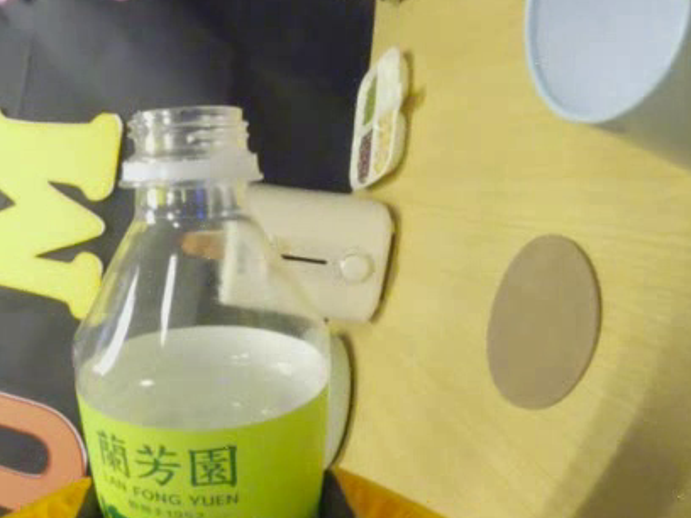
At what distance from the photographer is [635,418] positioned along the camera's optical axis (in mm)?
218

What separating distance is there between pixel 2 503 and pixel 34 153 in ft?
2.489

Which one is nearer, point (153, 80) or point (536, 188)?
point (536, 188)

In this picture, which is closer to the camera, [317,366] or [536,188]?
[317,366]

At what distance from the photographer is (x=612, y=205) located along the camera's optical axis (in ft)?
0.883

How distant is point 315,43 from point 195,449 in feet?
2.542

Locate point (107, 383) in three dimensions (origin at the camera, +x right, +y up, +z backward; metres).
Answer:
(-0.049, -0.031, -0.104)

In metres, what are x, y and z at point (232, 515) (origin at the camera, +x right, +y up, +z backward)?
(-0.022, -0.066, -0.108)

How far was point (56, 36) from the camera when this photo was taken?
70.4 cm

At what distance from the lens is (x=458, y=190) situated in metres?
0.474

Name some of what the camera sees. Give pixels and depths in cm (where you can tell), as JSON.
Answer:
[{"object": "round brown coaster", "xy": [542, 320], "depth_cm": 31.8}, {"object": "cream box", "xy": [327, 256], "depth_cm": 51.7}, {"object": "small compartment dish", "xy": [381, 122]}]

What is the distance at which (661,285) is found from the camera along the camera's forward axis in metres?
0.224

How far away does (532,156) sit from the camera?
1.169 feet

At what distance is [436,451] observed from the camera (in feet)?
1.341

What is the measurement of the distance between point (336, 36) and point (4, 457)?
1.001 m

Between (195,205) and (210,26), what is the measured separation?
747 millimetres

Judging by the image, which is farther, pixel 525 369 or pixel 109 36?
pixel 109 36

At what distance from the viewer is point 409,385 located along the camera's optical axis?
498 millimetres
